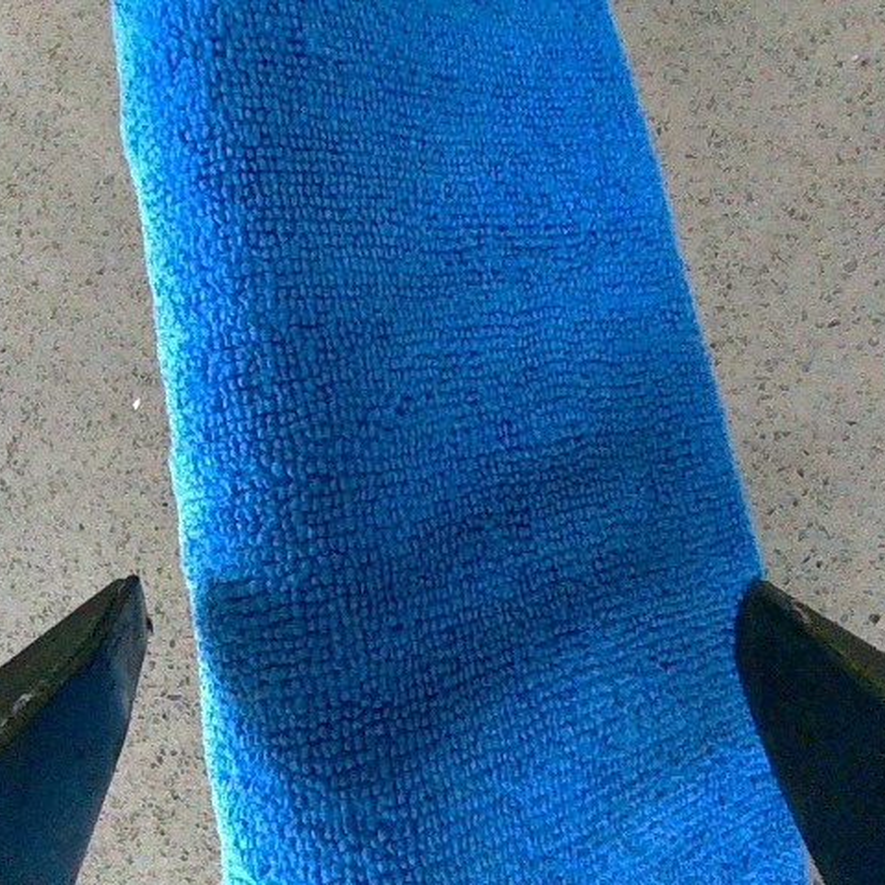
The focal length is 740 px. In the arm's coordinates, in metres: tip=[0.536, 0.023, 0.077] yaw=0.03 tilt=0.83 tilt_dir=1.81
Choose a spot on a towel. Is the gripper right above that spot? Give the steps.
Towel: pixel (471, 561)
Spot straight below the gripper: (431, 609)
Gap right in the picture ≈ 0.005 m
Gap up in the picture ≈ 0.007 m
Picture right, in the arm's axes = (cos(yaw), sin(yaw)) = (cos(0.03), sin(0.03)) = (1.000, 0.030)
Picture up, in the arm's axes = (-sin(yaw), cos(yaw)) = (-0.030, 1.000)
Move = gap right × picture right + gap up × picture up = 0.005 × (1.000, 0.030) + 0.007 × (-0.030, 1.000) = (0.005, 0.007) m
Goal = tip + move = (0.536, 0.023) + (0.005, 0.007) = (0.541, 0.030) m
Distance to move = √(0.005² + 0.007²) = 0.009 m
Lined up (within 0.02 m)? 0.009 < 0.02, so yes
